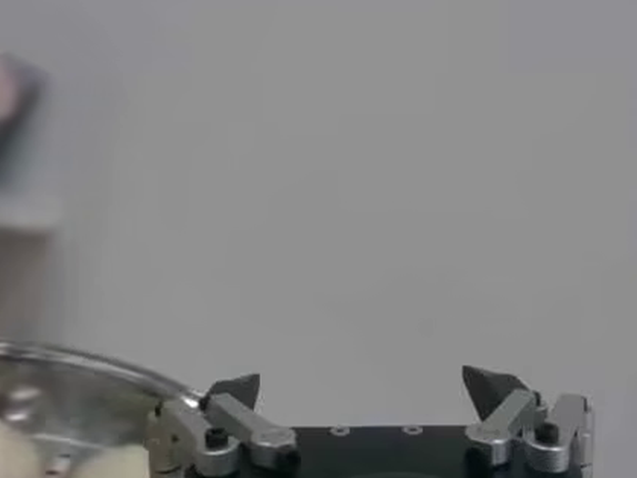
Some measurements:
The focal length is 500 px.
- I need the actual distance from the point at <481, 149> to the point at <26, 102>, not the on-screen one.
[1] 606 millimeters [2] 1430 millimeters [3] 931 millimeters
- 3
- Camera-to-point at <444, 19> range?
[1] 613 millimeters [2] 897 millimeters
- 1
- Is the point at <66, 300> in excess of 400 millimeters from the lens?
[1] Yes [2] No
- 1
- Depth of the point at <462, 79> from the viewer?
[1] 1151 millimeters [2] 817 millimeters [3] 580 millimeters
- 3
- How much further from the camera does the point at <26, 102> appear to be than the point at <344, 401>?
[1] 484 millimeters [2] 1057 millimeters
- 1
